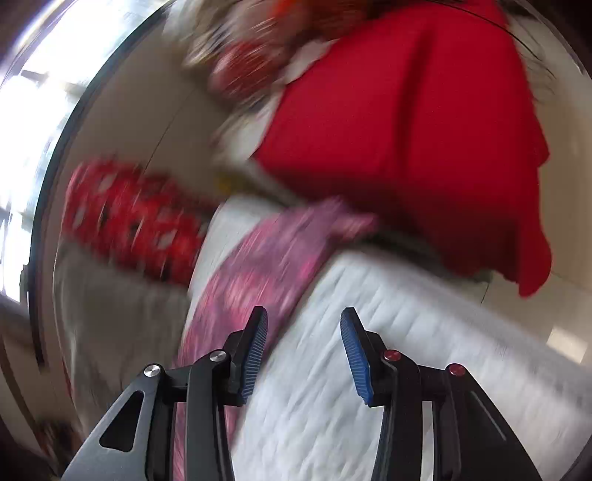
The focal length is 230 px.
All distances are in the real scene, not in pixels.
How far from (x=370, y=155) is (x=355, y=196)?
0.062m

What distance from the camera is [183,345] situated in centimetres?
29.3

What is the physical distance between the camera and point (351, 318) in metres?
0.105

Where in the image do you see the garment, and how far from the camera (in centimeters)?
(266,259), 22.7 centimeters

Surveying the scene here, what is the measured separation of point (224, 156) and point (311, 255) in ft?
1.401

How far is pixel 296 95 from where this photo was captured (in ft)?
1.093

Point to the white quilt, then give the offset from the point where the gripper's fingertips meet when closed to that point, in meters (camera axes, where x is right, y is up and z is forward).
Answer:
(425,330), offset (0.082, -0.015, -0.002)

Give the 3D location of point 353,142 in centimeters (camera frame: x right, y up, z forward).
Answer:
(5.8, 11.9, 22.2)

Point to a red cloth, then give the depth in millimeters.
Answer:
(407,130), 171 millimeters

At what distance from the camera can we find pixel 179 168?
1.885ft

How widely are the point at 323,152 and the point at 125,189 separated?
361 mm

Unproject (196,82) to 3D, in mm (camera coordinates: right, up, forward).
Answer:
(-316, 522, 500)

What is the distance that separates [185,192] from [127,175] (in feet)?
0.455

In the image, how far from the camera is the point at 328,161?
0.831 feet

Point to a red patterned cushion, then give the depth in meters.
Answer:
(130,222), 0.342 meters

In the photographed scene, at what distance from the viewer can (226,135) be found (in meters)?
0.508

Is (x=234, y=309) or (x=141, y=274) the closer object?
(x=234, y=309)

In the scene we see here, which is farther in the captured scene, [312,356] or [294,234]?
[294,234]

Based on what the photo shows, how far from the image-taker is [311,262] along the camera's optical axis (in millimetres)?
194

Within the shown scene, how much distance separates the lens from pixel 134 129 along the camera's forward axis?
453mm

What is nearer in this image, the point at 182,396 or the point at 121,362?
the point at 182,396
